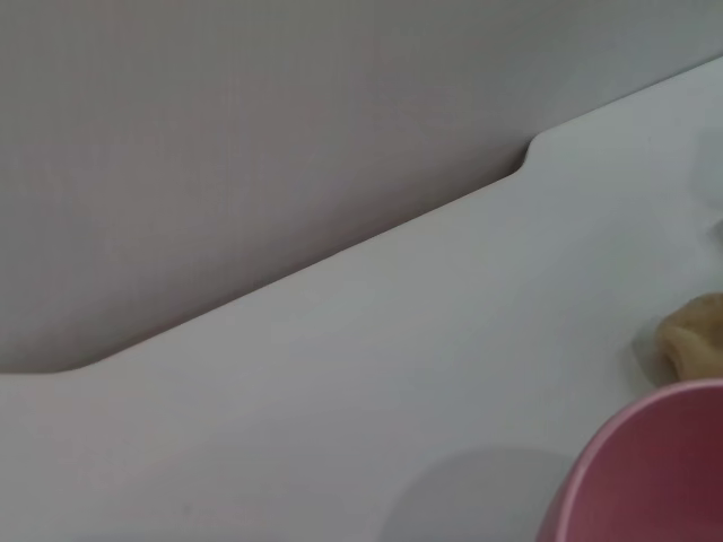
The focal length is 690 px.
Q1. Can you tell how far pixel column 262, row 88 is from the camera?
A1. From the lens, pixel column 262, row 88 is about 31.8 centimeters away.

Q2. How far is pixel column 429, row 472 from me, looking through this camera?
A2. Pixel column 429, row 472 appears at a camera distance of 30.3 centimeters.

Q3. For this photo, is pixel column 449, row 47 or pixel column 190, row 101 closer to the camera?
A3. Between pixel column 449, row 47 and pixel column 190, row 101, the one closer to the camera is pixel column 190, row 101.

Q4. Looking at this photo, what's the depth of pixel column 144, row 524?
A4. The scene depth at pixel column 144, row 524 is 27.4 centimeters.

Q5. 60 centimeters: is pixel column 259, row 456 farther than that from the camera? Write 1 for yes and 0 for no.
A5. 0

